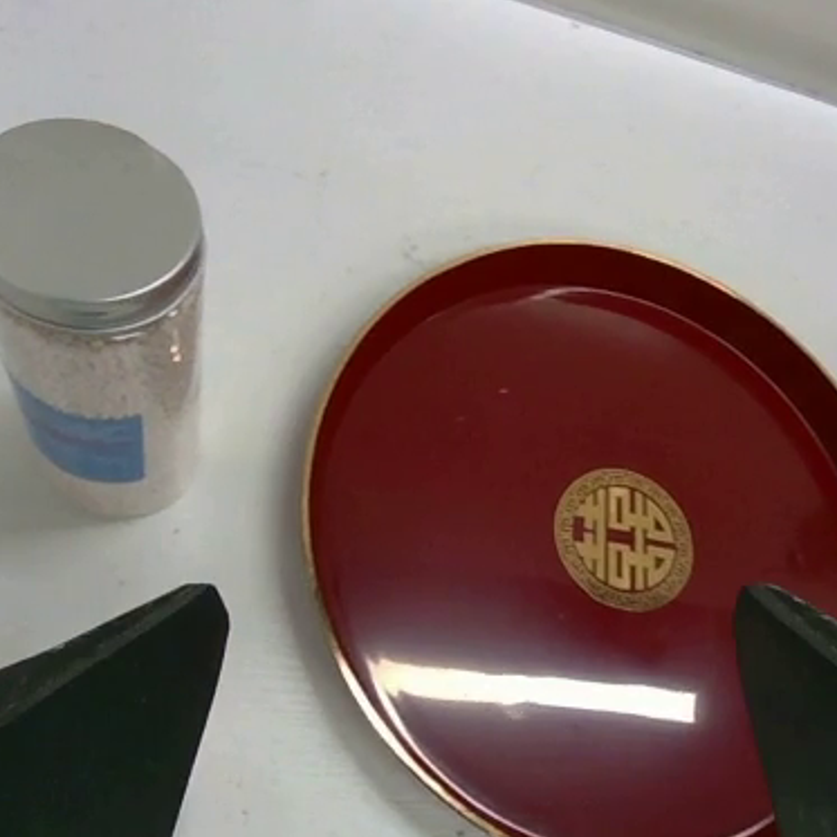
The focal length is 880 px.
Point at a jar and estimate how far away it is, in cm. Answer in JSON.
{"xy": [79, 221], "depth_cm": 21.9}
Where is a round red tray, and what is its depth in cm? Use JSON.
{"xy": [573, 445], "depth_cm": 42.1}
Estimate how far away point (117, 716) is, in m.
0.110
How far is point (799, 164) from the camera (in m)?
0.565
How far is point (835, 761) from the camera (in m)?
0.106
